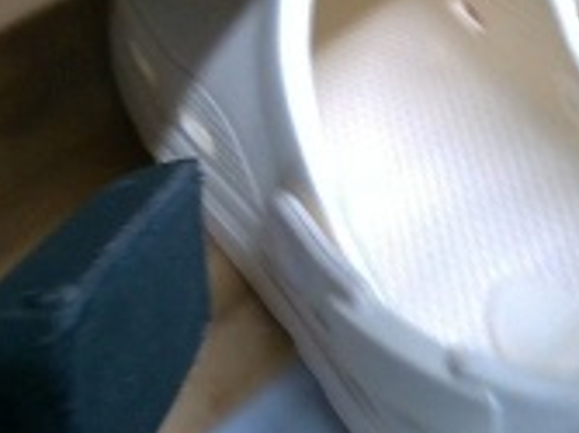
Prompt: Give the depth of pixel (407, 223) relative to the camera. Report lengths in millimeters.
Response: 202 millimeters

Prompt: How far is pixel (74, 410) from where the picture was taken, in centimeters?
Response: 7.1 centimeters

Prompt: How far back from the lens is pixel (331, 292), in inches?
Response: 5.5 inches

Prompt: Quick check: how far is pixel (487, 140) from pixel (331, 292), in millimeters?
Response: 85 millimeters

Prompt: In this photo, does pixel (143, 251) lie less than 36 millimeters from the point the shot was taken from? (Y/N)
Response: N

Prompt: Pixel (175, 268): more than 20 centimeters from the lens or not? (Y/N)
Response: N

